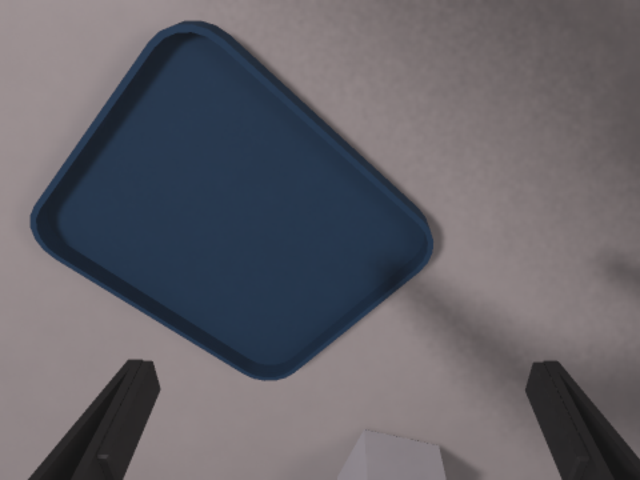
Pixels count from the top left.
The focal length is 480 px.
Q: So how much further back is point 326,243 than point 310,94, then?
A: Around 3.1 centimetres
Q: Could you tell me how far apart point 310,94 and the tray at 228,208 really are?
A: Around 6.1 centimetres
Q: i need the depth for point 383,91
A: Around 18.6 centimetres
